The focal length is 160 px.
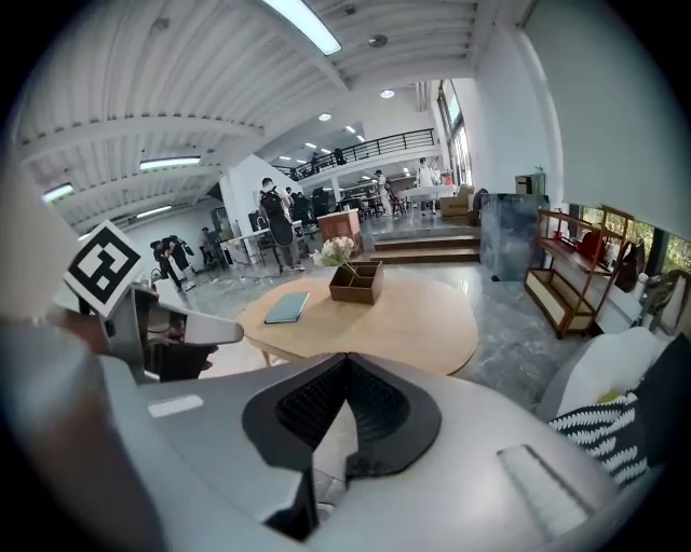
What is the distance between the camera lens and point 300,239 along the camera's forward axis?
315.4 centimetres

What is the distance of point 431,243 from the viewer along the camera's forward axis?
79.36 inches

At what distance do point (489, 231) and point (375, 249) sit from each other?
58.87 inches

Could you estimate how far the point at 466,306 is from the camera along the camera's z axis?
0.461 metres

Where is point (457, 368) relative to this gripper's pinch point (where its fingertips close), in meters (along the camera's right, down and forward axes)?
(0.254, 0.159, 0.190)

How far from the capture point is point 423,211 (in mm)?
3754

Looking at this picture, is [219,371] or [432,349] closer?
[432,349]

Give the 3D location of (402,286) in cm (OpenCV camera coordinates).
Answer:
(23.4, 5.1, 67.5)

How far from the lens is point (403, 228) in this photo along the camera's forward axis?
106.70 inches

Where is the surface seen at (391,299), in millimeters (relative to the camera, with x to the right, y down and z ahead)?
(168, 95, 607)

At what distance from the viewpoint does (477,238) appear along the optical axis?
1.740 m

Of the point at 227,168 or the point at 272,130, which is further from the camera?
the point at 227,168

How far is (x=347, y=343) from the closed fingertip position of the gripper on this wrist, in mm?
374

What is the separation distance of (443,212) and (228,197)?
504.7 centimetres

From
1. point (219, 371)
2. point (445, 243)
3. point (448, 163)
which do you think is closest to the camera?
point (219, 371)

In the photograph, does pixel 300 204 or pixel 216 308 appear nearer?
pixel 216 308

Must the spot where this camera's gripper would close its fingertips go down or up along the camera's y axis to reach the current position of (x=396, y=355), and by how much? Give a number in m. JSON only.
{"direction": "down", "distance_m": 0.151}

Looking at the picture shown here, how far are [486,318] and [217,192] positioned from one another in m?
6.237

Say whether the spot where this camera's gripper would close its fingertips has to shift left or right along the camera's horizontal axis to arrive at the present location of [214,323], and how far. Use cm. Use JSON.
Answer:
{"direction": "left", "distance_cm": 12.1}

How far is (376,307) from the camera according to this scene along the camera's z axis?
0.577 metres

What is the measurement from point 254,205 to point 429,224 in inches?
165.86

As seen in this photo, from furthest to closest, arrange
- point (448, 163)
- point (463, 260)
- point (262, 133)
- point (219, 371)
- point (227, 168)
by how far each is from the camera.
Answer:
1. point (448, 163)
2. point (227, 168)
3. point (262, 133)
4. point (463, 260)
5. point (219, 371)

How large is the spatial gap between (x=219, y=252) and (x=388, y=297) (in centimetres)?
510.1

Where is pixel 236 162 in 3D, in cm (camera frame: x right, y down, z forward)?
(-253.0, -257.7, 287.8)

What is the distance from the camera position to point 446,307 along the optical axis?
487mm

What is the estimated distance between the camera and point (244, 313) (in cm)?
72.6

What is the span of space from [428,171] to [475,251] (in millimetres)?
2664
